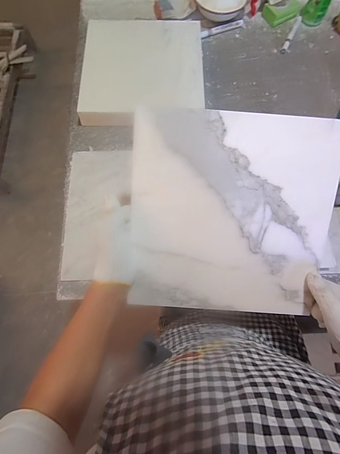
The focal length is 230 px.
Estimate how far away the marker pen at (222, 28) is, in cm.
68.1
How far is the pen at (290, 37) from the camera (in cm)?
67.8
